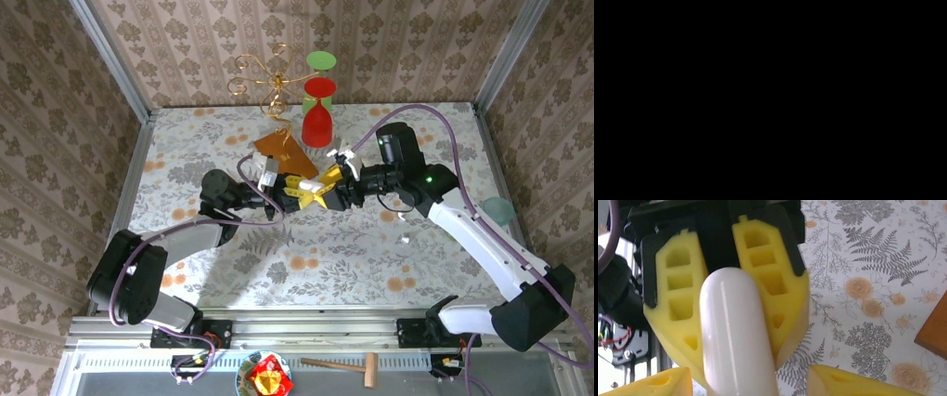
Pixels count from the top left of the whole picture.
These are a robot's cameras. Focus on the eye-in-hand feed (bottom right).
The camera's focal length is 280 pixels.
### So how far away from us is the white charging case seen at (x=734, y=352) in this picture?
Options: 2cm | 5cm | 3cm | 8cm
8cm

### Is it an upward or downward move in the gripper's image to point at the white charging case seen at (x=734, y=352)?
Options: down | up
up

